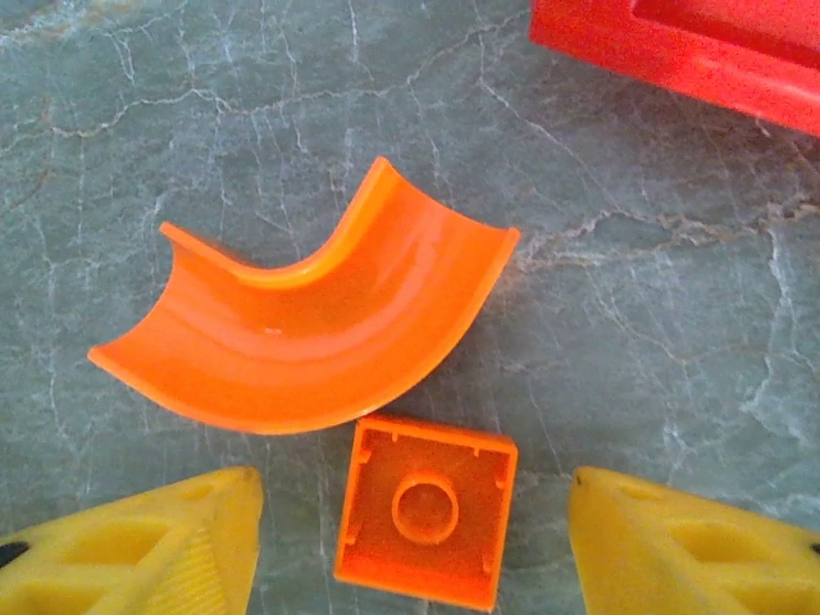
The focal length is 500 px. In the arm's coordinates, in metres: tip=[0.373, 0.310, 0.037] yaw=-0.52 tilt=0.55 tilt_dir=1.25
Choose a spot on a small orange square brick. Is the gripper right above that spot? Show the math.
Small orange square brick: at (427, 525)
Going straight down, the gripper lands at: (420, 484)
Offset right in the picture ≈ 0.001 m
Offset up in the picture ≈ -0.008 m
Picture right, in the arm's axes = (cos(yaw), sin(yaw)) = (cos(-0.52), sin(-0.52)) = (0.868, -0.497)
Picture up, in the arm's axes = (-sin(yaw), cos(yaw)) = (0.497, 0.868)
Move = offset right * picture right + offset up * picture up = 0.001 * (0.868, -0.497) + (-0.008) * (0.497, 0.868) = (-0.003, -0.007) m
New position = tip + move = (0.373, 0.310) + (-0.003, -0.007) = (0.370, 0.303) m
Length of the move = sqrt((-0.003)^2 + (-0.007)^2) = 0.008 m
Lined up (within 0.02 m)? 0.008 < 0.02, so yes
